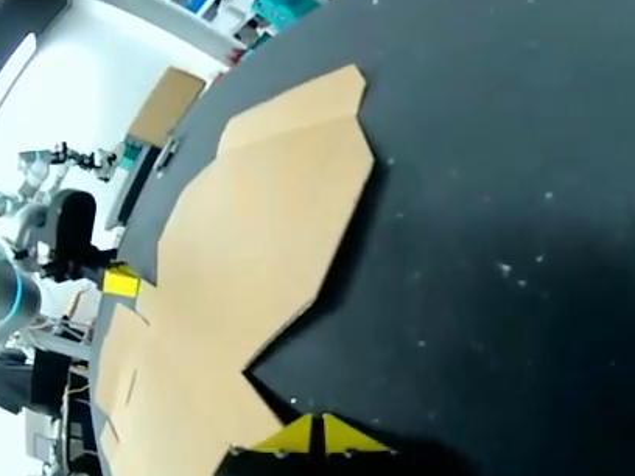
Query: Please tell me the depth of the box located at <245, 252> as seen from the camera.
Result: 17.9 centimetres
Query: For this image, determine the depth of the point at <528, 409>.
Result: 5.8 centimetres
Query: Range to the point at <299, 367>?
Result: 11.8 centimetres
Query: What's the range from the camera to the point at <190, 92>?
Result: 121.9 centimetres
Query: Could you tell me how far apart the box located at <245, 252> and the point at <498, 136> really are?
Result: 13.9 centimetres
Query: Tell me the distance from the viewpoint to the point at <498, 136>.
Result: 9.9 centimetres
